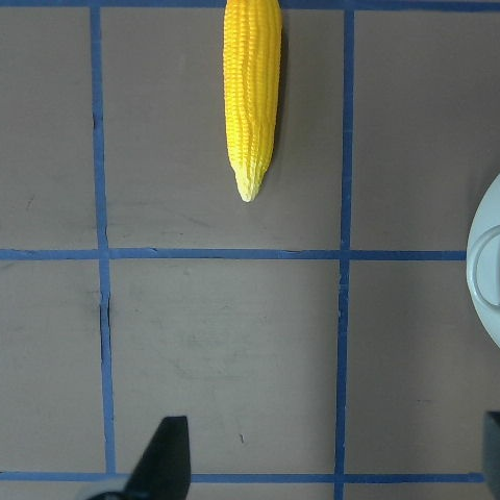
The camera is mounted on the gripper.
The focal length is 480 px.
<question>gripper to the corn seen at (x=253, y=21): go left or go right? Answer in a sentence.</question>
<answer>Horizontally, the corn seen at (x=253, y=21) is offset from the gripper to the left.</answer>
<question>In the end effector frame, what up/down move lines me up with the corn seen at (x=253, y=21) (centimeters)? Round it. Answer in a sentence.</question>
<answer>Seen from the wrist camera, the corn seen at (x=253, y=21) sits off the gripper axis vertically, at 23 cm up.</answer>
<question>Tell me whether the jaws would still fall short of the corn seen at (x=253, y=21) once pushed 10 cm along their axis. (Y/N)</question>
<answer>Y</answer>
